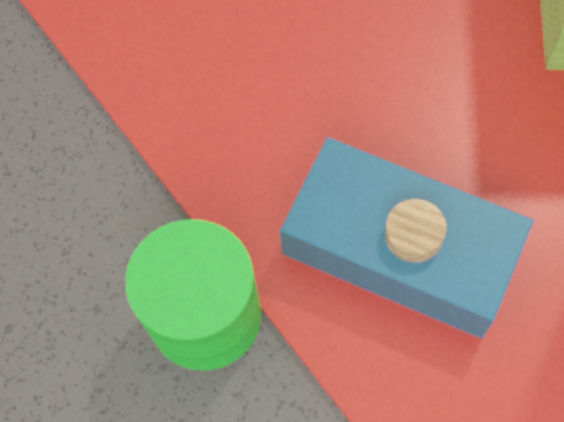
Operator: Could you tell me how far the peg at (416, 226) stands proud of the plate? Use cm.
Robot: approx. 0.6 cm
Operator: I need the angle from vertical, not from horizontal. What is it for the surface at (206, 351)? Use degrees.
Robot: approx. 0 deg
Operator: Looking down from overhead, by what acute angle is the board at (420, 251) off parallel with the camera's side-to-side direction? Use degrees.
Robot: approx. 25 deg
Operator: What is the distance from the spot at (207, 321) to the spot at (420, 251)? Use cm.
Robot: approx. 6.1 cm
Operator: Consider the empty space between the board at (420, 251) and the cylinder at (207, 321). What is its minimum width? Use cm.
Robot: approx. 1.3 cm
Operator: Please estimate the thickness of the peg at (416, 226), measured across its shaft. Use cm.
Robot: approx. 1.7 cm
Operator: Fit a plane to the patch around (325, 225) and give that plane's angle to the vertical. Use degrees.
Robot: approx. 90 deg
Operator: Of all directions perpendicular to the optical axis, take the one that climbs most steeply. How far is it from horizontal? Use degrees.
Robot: approx. 24 deg
